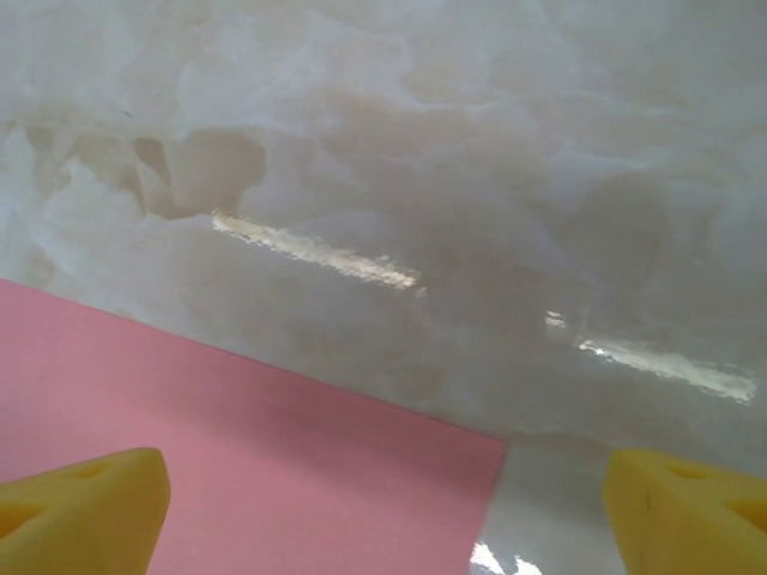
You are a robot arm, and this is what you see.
### Tool tip moves 0.35 inches along its heading. Still short of the pink paper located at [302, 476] afterwards?
A: Yes B: No
A: Yes

### Should the gripper go up or down in the onboard camera view so it's aimed squarely at the pink paper?
A: up B: down
B: down

### What is the lateral distance, with direction, from the gripper tips to the pink paper?
A: right 0.9 inches B: left 0.9 inches
B: left 0.9 inches

